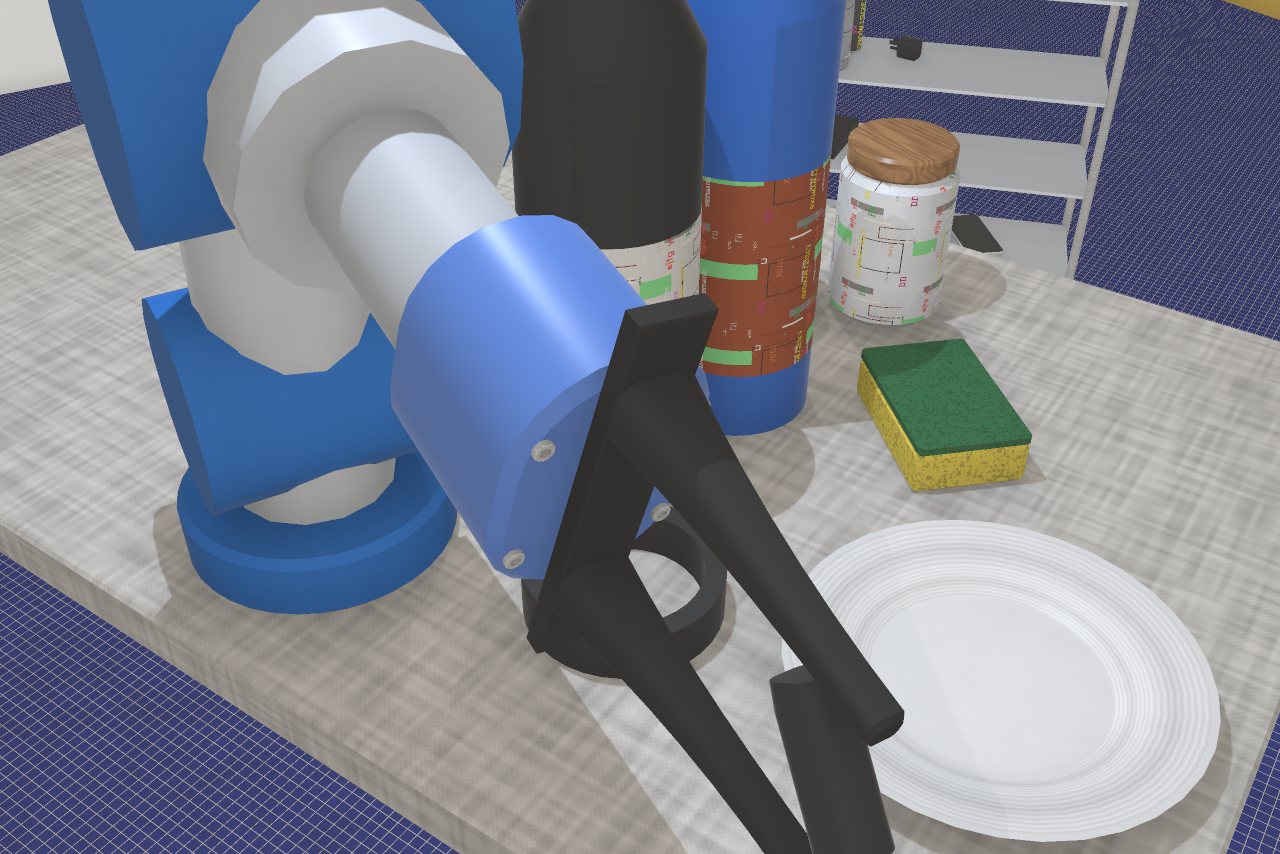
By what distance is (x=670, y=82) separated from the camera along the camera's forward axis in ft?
1.747

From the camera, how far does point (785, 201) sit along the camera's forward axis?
2.079 feet

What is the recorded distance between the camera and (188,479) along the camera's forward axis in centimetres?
62.8

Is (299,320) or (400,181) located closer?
(400,181)

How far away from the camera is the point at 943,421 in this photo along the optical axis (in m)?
0.677

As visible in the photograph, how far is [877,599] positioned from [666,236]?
19.6cm

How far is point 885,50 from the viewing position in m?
2.153

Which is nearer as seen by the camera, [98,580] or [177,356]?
[177,356]

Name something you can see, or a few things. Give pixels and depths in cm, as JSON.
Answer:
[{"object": "jar", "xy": [893, 221], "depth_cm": 75.6}, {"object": "plate", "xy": [1022, 680], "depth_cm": 56.7}]

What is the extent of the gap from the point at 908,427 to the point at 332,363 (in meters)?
0.300

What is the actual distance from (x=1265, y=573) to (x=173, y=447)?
572mm

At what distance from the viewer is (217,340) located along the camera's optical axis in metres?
0.540

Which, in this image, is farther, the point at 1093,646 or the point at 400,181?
the point at 1093,646

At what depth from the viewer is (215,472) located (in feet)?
1.783

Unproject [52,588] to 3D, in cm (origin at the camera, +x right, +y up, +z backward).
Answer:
(-82.0, -22.5, -178.6)

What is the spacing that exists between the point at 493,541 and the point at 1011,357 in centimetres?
57.3

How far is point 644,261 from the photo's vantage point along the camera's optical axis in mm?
576

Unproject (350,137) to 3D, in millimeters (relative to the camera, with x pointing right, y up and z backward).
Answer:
(-72, 72, -318)
